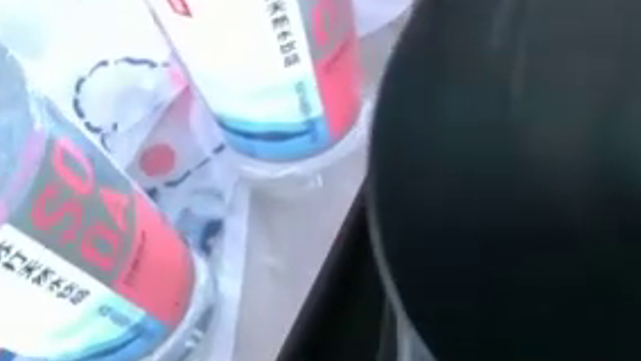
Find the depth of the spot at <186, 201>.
30.7 centimeters
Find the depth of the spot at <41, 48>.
30.2 centimeters
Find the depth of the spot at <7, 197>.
15.6 centimeters
